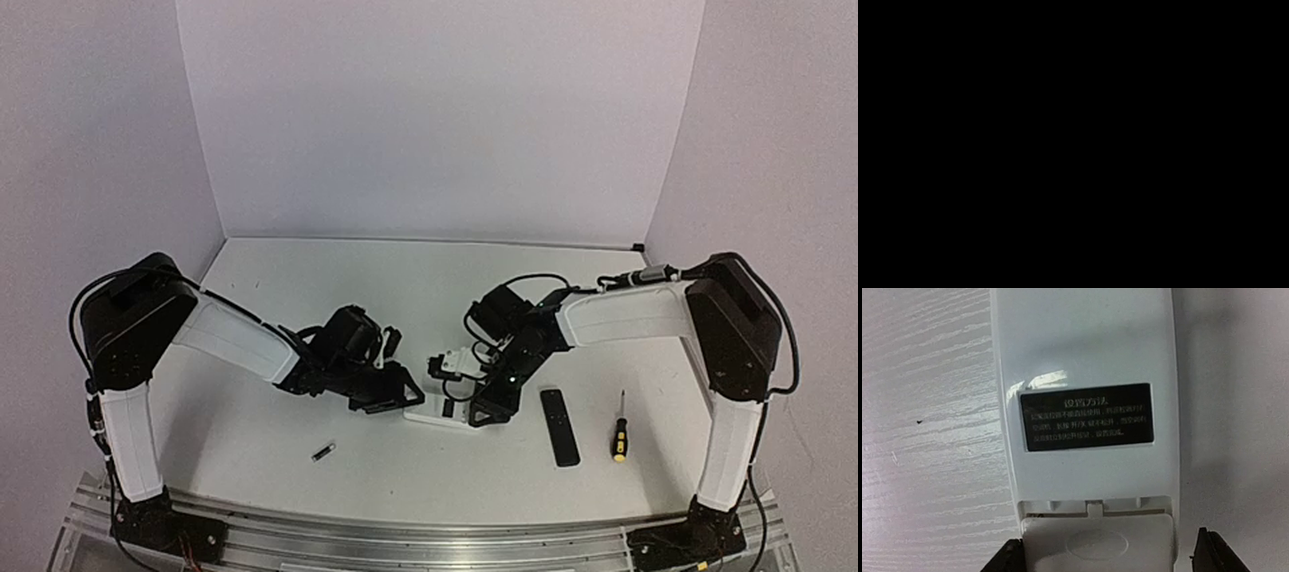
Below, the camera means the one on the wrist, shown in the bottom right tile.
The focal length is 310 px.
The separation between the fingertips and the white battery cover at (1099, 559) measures 0.004 meters.
